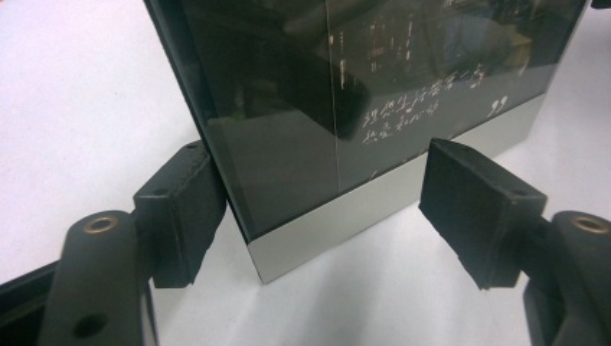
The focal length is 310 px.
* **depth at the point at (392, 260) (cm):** 13.3
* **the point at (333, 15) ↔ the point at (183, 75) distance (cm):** 3.8
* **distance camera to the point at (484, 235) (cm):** 7.6
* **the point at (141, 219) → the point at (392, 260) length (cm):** 10.0
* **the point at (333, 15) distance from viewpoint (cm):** 7.5
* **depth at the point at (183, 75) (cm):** 6.6
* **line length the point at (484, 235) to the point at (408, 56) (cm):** 5.4
